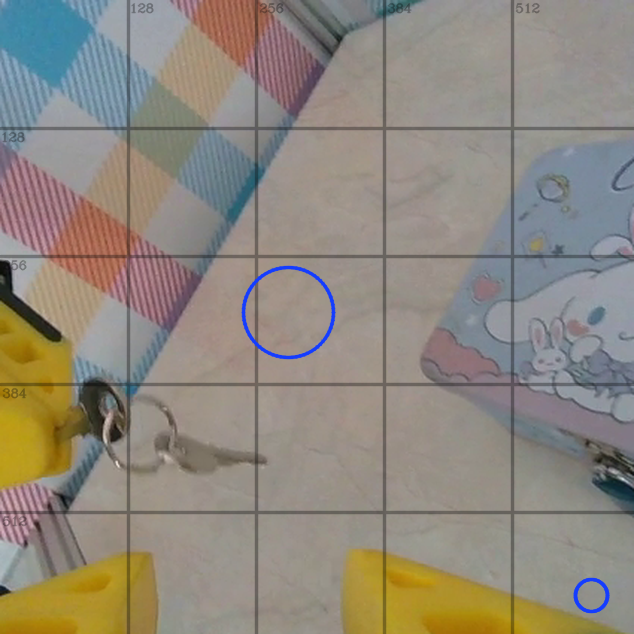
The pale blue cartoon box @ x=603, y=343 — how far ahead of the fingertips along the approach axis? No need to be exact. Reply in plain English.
13 cm along the approach axis.
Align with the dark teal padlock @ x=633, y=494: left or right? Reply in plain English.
Should be right.
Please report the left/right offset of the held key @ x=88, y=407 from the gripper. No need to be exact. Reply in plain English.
It's 4 cm to the left.
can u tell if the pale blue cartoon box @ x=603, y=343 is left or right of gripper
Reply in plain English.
Right for the pale blue cartoon box @ x=603, y=343.
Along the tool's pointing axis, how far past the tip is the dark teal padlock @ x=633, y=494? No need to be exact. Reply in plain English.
12 cm.
